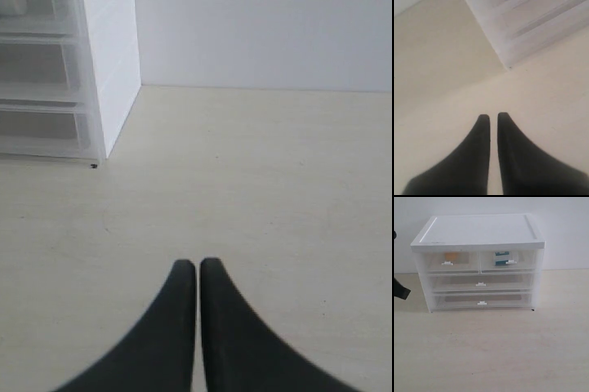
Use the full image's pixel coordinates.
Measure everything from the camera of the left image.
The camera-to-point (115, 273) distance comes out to 35 centimeters.
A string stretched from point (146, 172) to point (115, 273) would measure 16 centimeters.
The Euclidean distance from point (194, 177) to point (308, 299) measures 19 centimeters.
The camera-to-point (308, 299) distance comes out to 33 centimeters.
